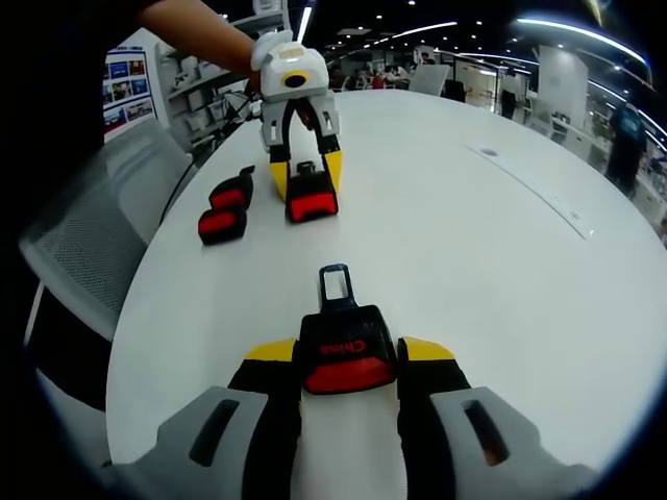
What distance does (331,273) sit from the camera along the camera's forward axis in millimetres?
176

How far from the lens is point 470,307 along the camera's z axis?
14.0 cm

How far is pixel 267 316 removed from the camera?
0.155 m

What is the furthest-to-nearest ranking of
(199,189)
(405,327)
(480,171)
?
(199,189) → (480,171) → (405,327)

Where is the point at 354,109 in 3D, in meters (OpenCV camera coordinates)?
(0.056, -0.526, 0.737)

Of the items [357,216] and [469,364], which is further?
[357,216]

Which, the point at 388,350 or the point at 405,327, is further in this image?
the point at 405,327

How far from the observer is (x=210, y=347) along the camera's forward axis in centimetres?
13.5

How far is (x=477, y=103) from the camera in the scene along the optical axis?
12.651 ft

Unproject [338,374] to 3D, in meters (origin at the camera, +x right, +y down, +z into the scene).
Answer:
(-0.001, 0.063, 0.095)

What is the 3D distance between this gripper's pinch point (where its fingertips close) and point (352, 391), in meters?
0.033

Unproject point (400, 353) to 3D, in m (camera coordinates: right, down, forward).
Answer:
(0.031, 0.056, 0.101)

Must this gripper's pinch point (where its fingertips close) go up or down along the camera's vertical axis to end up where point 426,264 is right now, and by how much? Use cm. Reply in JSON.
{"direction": "up", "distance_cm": 4.6}

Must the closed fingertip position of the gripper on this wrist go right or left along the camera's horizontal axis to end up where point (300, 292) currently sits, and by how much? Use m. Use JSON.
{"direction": "left", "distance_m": 0.035}

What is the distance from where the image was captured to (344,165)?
0.336m

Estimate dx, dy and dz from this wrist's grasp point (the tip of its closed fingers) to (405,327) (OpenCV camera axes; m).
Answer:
(0.041, -0.006, 0.013)

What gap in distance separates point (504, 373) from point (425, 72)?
186.8 centimetres

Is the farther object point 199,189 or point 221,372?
point 199,189

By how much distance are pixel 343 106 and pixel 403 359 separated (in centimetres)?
98.5

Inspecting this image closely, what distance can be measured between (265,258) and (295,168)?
0.205m

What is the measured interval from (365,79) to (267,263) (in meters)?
6.115

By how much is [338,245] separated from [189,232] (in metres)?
0.212

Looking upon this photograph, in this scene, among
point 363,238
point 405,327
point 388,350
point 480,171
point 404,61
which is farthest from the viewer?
point 404,61

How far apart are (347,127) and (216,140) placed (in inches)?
90.67

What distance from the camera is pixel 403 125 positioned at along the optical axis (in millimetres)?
513

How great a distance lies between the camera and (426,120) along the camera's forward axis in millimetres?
563

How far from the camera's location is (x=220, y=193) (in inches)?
9.23
